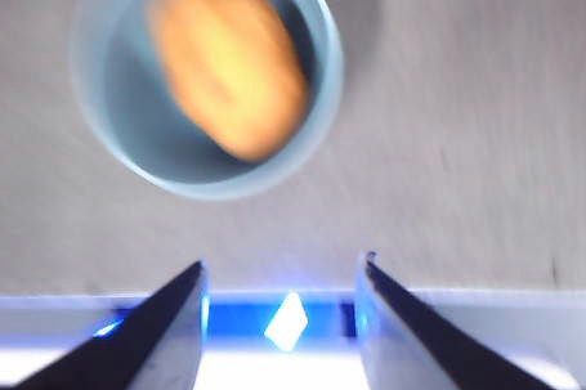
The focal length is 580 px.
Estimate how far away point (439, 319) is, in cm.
10.2
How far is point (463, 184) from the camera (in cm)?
29.7
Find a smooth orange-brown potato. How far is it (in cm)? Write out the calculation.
Position in the image: (233, 74)
Opposite edges: (169, 86), (293, 44)
Size in pixels = √((293 − 169)² + (86 − 44)²) = 131 px
Physical size ≈ 6.2 cm
Distance from the camera = focal length × physical size / size in pixels = 580 × 6.2 / 131 = 27.5 cm
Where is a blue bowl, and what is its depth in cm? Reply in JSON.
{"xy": [133, 116], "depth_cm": 28.7}
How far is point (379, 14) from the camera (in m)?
0.302
